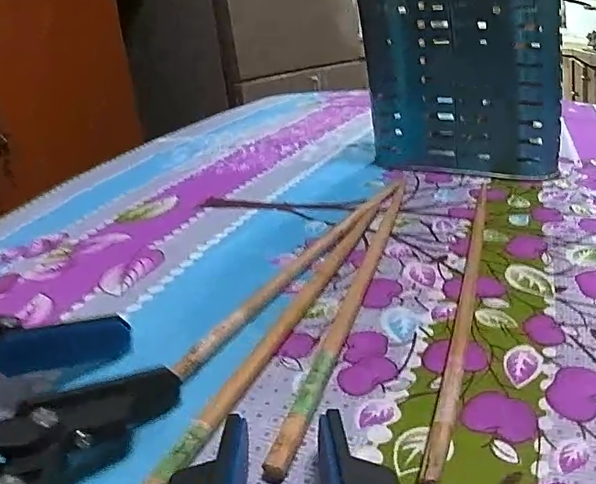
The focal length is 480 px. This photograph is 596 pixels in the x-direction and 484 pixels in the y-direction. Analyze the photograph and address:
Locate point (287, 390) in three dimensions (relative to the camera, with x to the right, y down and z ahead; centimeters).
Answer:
(-0.3, 4.8, 15.2)

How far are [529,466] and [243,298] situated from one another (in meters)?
0.14

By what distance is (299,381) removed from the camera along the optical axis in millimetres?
155

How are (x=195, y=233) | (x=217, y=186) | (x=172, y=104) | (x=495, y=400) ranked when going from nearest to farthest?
(x=495, y=400)
(x=195, y=233)
(x=217, y=186)
(x=172, y=104)

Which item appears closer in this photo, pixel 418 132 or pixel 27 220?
pixel 418 132

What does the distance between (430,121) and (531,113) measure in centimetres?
7.4

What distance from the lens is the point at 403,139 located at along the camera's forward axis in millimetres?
348

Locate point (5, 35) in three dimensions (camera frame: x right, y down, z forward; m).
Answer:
(-0.558, -0.429, 0.746)

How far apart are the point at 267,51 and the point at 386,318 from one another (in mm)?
990

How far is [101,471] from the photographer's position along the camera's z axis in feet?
0.41

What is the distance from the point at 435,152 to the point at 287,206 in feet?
0.39

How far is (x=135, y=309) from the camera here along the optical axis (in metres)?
0.21

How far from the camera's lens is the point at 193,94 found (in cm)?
107.9

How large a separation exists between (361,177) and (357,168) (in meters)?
0.02

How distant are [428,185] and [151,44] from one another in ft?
3.29

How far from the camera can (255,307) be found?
198 millimetres

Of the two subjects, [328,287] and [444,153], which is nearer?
[328,287]

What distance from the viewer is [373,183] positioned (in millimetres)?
332

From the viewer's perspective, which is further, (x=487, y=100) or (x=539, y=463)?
(x=487, y=100)

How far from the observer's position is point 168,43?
41.60 inches

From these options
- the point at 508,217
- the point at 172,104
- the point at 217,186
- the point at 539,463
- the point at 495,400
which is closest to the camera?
the point at 539,463

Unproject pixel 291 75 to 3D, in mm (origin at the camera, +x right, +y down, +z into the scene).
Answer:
(-13, -411, 1127)

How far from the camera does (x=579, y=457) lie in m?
0.11
